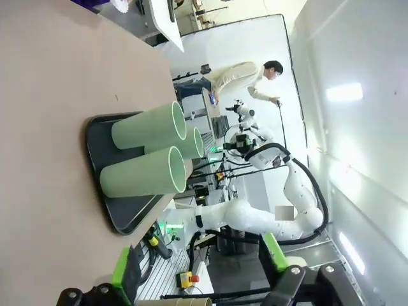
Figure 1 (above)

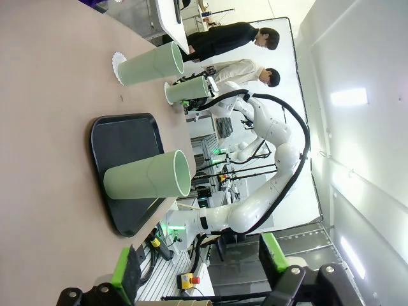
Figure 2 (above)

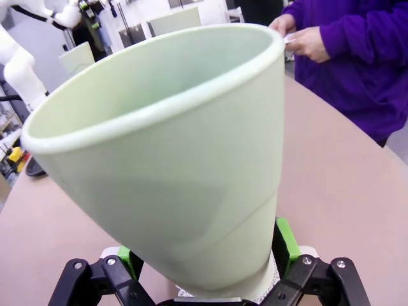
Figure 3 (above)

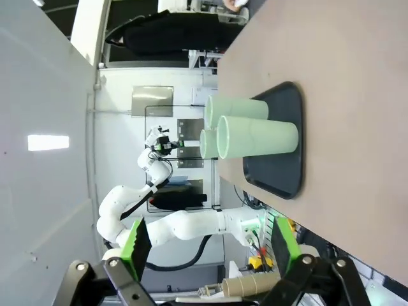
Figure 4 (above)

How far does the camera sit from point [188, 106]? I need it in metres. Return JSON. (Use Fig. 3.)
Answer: {"value_m": 0.04}
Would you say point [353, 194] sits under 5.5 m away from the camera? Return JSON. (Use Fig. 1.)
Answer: {"value": true}
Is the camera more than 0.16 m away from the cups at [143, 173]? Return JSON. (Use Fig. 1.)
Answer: {"value": true}
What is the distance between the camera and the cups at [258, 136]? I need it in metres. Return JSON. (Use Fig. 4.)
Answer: {"value_m": 0.43}
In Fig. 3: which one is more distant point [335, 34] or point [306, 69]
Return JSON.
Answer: {"value": "point [306, 69]"}
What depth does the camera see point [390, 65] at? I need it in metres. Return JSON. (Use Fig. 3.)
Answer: {"value_m": 0.35}
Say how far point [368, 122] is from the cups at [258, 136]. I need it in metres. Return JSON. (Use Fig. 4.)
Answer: {"value_m": 0.21}
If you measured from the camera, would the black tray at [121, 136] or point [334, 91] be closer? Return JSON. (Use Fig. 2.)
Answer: {"value": "black tray at [121, 136]"}
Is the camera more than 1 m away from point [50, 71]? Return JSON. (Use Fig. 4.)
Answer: {"value": true}
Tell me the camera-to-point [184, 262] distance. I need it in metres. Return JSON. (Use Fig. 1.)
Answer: {"value_m": 1.12}
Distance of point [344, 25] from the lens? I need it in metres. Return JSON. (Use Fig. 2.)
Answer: {"value_m": 2.30}
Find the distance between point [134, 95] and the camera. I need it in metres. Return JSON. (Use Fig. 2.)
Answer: {"value_m": 0.62}
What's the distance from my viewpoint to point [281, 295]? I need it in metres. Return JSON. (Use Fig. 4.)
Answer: {"value_m": 0.07}
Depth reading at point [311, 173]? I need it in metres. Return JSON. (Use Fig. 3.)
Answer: {"value_m": 0.21}
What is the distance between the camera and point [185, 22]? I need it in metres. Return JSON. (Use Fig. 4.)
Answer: {"value_m": 2.02}
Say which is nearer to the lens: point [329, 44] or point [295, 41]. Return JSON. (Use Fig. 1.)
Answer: {"value": "point [329, 44]"}
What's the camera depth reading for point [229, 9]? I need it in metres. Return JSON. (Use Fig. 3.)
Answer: {"value_m": 3.65}
